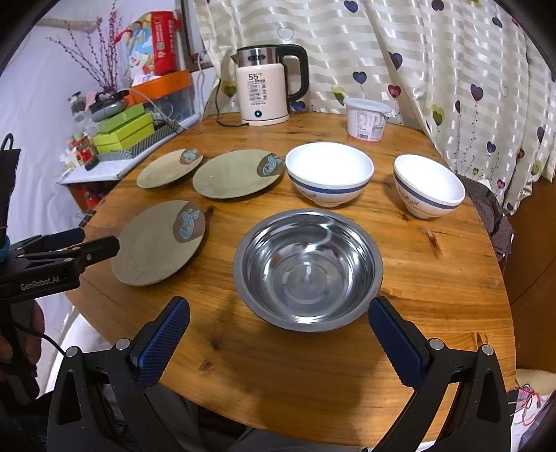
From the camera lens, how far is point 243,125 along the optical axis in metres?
0.547

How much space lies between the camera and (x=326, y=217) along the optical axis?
0.215m

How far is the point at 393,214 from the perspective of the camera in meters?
0.265

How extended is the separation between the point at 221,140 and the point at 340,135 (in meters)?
0.294

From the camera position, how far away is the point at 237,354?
16.3cm

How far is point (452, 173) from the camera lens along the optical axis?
227 mm

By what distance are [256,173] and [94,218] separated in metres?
0.360

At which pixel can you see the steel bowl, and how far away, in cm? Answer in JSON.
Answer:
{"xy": [308, 269], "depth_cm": 21.4}

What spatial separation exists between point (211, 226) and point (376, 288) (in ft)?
0.698

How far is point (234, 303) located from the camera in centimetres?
19.8

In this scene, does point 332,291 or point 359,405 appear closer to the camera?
point 359,405

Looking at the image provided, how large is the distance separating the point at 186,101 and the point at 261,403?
0.970 meters

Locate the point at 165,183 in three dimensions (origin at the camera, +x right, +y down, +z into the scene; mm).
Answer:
(-209, -99, 353)

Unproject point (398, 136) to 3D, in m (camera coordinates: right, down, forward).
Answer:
(0.333, -0.272, 0.472)

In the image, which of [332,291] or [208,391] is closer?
[208,391]

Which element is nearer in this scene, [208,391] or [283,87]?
[208,391]

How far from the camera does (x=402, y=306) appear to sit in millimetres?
177

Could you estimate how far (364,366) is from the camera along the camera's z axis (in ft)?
0.474
